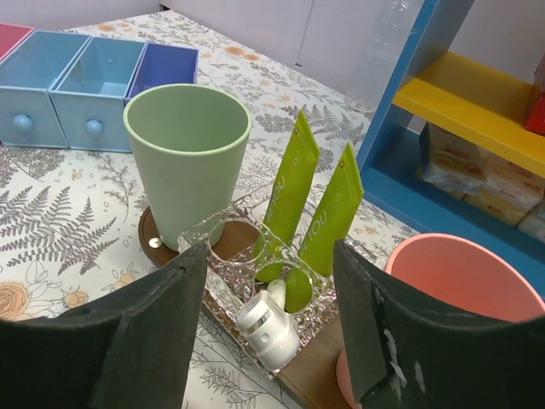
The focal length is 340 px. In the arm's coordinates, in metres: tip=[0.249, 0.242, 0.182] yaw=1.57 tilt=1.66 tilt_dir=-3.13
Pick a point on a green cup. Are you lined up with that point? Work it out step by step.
Green cup: at (188, 129)
Spot straight below the gripper: (239, 378)
Offset right in the picture ≈ -0.064 m
Offset up in the picture ≈ 0.154 m
Picture right, in the arm's axes = (cos(yaw), sin(yaw)) = (cos(1.57), sin(1.57)) = (0.001, 1.000)
Picture up, in the arm's axes = (-sin(yaw), cos(yaw)) = (-1.000, 0.001)
Move = offset right × picture right + offset up × picture up = -0.064 × (0.001, 1.000) + 0.154 × (-1.000, 0.001) = (-0.154, -0.064) m
Goal = tip + move = (0.249, 0.242) + (-0.154, -0.064) = (0.095, 0.178) m
Length of the move = √((-0.154)² + (-0.064)²) = 0.167 m
Lined up (within 0.02 m)? 0.167 ≥ 0.02, so no
